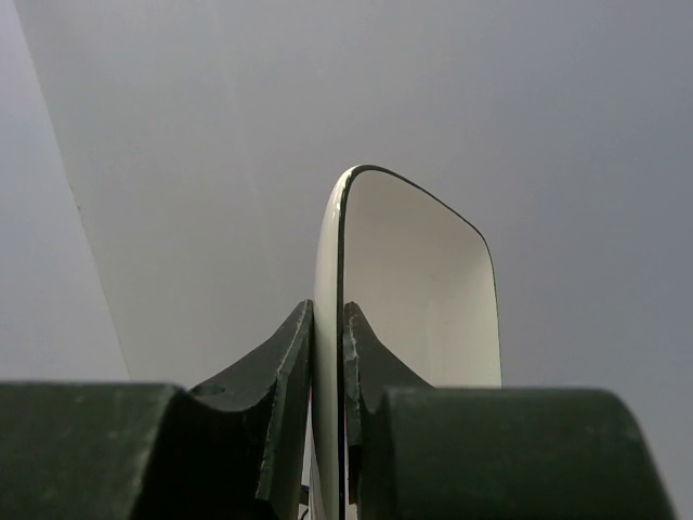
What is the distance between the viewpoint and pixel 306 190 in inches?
18.98

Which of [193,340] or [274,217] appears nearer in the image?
[274,217]

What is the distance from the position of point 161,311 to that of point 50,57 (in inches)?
16.54

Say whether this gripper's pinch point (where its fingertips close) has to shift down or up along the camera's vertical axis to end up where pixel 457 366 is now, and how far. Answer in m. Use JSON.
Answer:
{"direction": "down", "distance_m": 0.036}

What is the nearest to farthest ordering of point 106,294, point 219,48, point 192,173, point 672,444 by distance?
point 672,444, point 219,48, point 192,173, point 106,294

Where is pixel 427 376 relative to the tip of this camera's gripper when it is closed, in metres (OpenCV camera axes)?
(0.046, 0.038, 0.059)

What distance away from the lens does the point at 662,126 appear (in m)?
0.308

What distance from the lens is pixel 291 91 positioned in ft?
1.505

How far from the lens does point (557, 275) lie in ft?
1.218

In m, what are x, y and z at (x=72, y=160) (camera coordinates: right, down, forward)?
(-0.445, -0.171, 0.679)

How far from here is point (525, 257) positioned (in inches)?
14.98

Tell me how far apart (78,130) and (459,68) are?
588mm

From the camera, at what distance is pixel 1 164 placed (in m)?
0.617

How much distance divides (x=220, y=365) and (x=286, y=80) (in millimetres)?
413

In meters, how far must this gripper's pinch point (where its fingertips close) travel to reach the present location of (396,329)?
0.051

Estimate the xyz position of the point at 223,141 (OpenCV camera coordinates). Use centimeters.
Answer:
(-15.2, -15.4, 52.1)

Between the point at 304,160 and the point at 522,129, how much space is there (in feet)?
0.747

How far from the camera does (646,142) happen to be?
31.5 cm

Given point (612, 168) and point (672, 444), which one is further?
point (672, 444)

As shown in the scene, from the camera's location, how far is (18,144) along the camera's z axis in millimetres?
636

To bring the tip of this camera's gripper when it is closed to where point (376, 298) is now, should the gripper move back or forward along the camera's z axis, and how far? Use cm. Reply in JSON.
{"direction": "forward", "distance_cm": 2.9}

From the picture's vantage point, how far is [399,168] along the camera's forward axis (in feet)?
1.383

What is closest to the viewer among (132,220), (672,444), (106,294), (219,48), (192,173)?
(672,444)

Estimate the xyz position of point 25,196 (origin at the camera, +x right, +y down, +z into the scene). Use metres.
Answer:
(-0.492, -0.107, 0.641)

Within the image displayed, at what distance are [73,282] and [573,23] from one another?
75.6 cm

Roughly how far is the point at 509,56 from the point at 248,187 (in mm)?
319

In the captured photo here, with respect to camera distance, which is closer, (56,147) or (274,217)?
(274,217)
